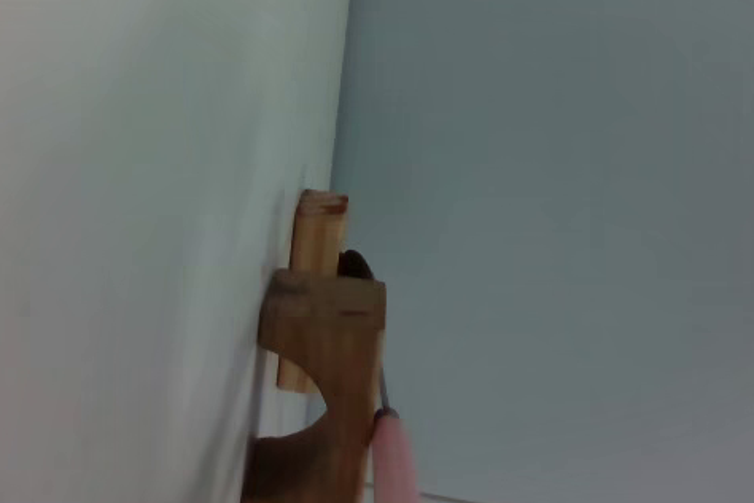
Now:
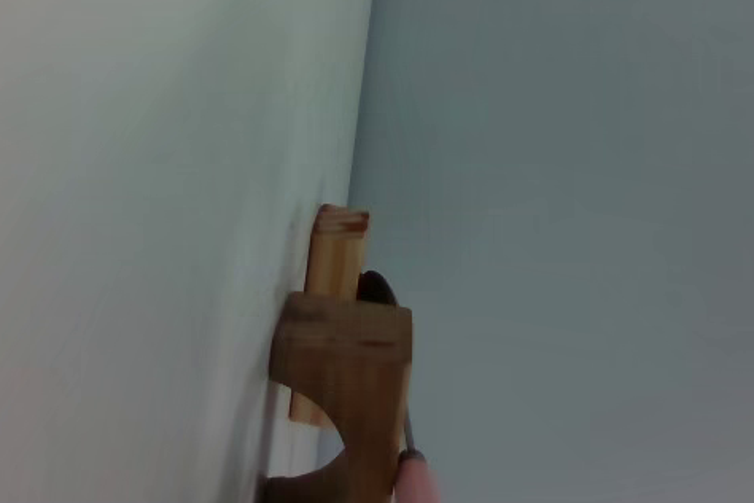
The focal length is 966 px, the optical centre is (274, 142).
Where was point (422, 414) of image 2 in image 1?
[403, 392]
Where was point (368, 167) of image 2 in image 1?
[349, 156]
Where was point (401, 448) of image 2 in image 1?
[377, 406]
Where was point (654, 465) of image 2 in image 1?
[624, 437]
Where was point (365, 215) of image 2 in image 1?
[343, 199]
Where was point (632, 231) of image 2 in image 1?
[601, 214]
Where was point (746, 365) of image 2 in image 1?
[711, 340]
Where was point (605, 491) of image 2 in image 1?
[578, 462]
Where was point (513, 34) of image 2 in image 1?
[486, 26]
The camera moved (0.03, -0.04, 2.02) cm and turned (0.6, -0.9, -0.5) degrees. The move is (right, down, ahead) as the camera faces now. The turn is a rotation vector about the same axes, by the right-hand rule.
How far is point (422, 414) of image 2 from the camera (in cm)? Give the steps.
In image 1: (403, 392)
Lens distortion: small
Without the rotation = (403, 392) rotated by (-0.6, 0.9, 0.5) degrees = (417, 405)
Disparity in y = 405 - 414 = -9 px, too small to triangulate
Estimated depth: about 57.1 cm
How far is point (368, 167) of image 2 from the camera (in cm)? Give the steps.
In image 1: (349, 156)
Lens distortion: small
Without the rotation = (349, 156) rotated by (-0.6, 0.9, 0.5) degrees = (364, 167)
Disparity in x = 364 - 368 = -4 px, too small to triangulate
Estimated depth: about 52.4 cm
